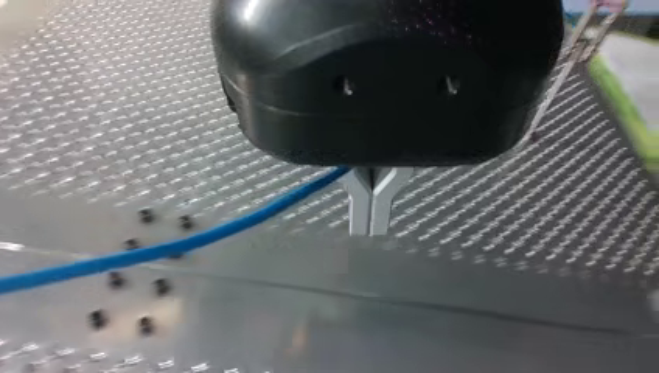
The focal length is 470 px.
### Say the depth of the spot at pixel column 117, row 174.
Estimated at 39.5 centimetres.

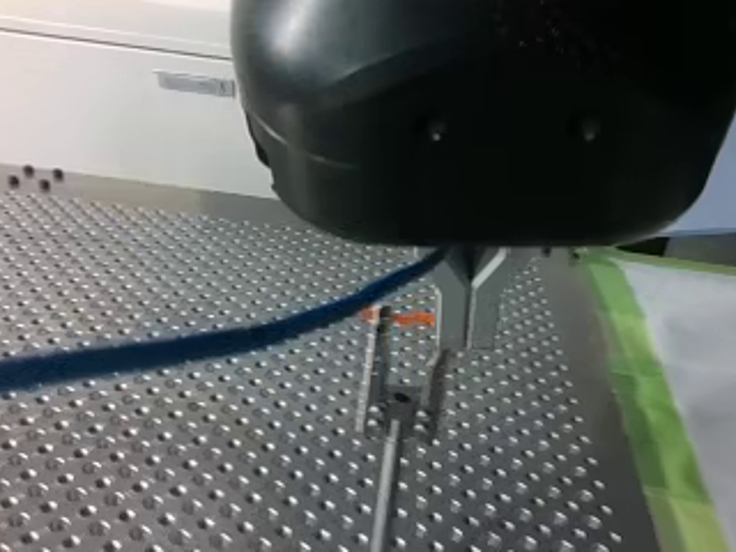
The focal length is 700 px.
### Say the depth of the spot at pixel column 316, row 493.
Estimated at 39.4 centimetres.

